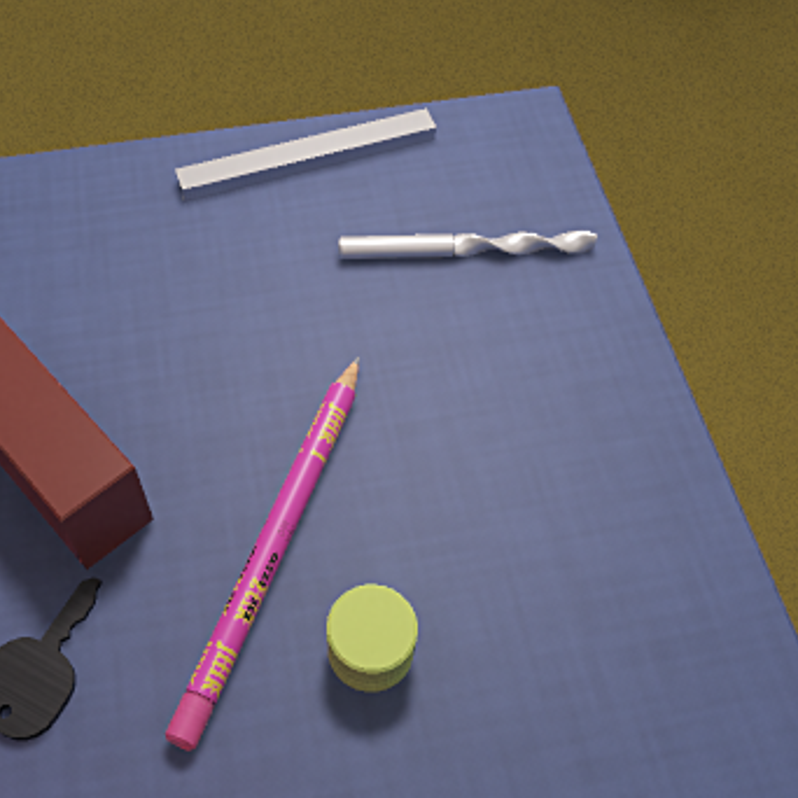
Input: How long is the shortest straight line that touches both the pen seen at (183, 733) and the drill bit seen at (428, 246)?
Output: 46 mm
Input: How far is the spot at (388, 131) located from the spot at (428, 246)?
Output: 63 mm
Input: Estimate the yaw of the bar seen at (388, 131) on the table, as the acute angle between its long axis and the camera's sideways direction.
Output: 21°
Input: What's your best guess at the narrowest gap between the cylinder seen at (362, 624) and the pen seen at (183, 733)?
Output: 23 mm
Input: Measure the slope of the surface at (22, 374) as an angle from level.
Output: 0°
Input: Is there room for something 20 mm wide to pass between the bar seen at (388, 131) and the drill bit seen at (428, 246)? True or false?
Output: True
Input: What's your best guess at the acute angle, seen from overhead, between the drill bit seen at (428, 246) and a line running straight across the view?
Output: 4°
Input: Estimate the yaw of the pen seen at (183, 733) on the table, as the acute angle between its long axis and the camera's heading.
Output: 15°
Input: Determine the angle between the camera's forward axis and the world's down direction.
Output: 32°
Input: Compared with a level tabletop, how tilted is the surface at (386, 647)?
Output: 0°
